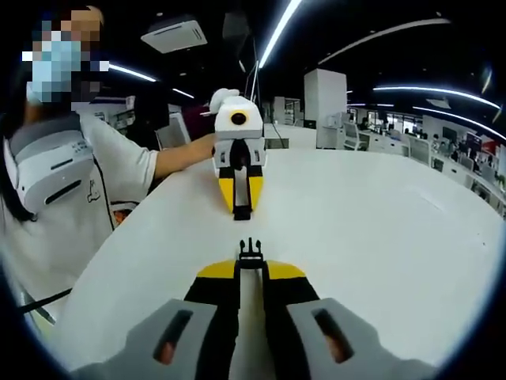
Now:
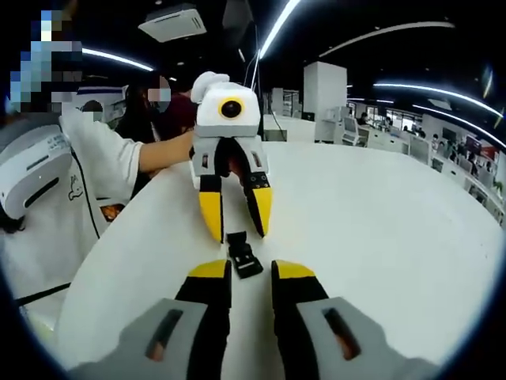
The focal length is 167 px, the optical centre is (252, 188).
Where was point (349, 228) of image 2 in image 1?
[338, 219]
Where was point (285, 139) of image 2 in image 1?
[286, 147]
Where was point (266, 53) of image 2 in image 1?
[266, 63]
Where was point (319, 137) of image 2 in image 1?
[321, 144]
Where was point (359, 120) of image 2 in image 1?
[360, 126]
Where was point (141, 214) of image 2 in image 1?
[156, 212]
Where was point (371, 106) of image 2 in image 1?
[372, 111]
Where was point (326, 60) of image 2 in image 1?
[326, 67]
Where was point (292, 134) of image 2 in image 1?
[293, 142]
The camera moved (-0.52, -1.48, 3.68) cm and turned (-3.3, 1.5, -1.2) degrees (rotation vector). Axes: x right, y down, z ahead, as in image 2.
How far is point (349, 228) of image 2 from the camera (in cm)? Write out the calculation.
Match in image 1: (338, 219)
Lens distortion: too large to triangulate
Depth by eye ≈ 16.8 cm
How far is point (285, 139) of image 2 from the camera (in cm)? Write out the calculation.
Match in image 1: (286, 147)
Lens distortion: small
Corrected for the turn = (286, 147) rotated by (3.3, -1.5, 1.2) degrees = (283, 138)
Parallax in x = 283 − 285 = -2 px, too small to triangulate
Depth by eye ≈ 200.5 cm
